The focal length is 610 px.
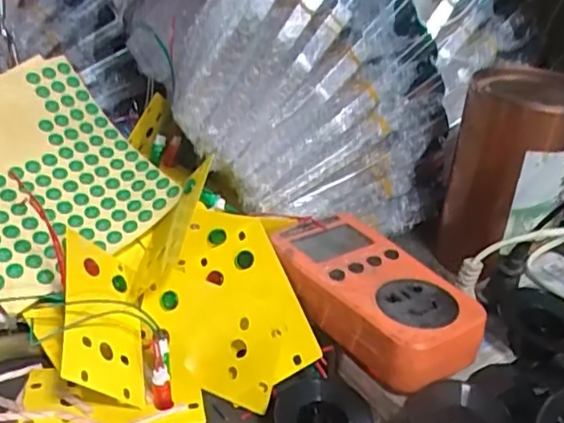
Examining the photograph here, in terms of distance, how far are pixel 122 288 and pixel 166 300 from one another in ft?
0.105

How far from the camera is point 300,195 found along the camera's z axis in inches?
17.40

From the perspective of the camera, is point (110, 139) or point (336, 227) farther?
point (110, 139)

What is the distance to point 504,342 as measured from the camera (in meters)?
0.356

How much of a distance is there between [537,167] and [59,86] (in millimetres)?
338

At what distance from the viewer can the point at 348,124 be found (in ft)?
1.443

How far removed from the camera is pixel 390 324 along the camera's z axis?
0.308 m

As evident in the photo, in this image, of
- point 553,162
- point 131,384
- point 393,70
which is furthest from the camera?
point 393,70

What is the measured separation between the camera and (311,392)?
324 millimetres

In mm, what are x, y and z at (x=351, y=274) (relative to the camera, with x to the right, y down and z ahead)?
(39, 35, 343)

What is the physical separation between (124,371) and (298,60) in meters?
0.230

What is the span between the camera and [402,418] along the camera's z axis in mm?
306

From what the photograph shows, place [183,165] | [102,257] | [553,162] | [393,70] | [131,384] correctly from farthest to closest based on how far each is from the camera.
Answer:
1. [183,165]
2. [393,70]
3. [553,162]
4. [102,257]
5. [131,384]

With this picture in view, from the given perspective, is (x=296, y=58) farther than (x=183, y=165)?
No

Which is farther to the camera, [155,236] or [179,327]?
[155,236]

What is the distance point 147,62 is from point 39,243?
264mm

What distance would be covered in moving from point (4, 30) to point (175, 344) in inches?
9.82

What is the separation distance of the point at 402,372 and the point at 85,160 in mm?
254

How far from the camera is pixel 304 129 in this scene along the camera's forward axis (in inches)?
16.98

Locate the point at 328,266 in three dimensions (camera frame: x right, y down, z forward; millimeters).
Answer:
(26, 31, 347)

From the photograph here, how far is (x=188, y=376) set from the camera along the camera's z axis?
347 mm

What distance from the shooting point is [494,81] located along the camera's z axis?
0.440 meters

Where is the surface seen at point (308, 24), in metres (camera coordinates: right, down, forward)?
(0.018, -0.126, 0.415)
